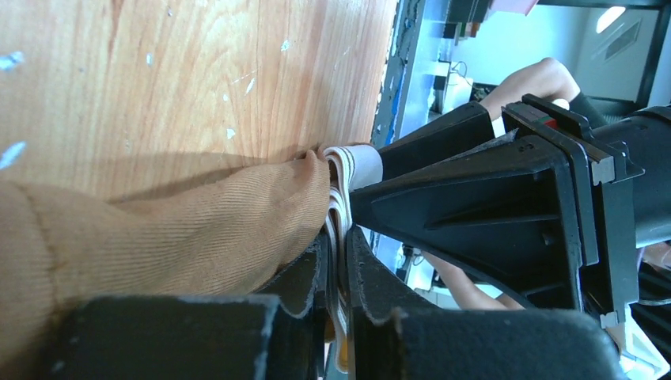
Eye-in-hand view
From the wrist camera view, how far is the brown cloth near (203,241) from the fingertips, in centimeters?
That's about 8.2 centimeters.
